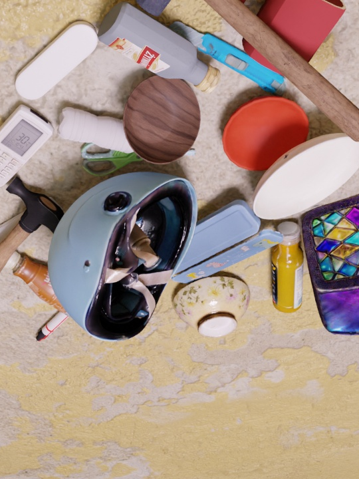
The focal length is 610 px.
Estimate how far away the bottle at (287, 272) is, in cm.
105.8
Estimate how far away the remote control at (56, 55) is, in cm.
80.5
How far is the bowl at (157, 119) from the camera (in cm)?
84.1
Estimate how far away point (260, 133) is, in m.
0.858
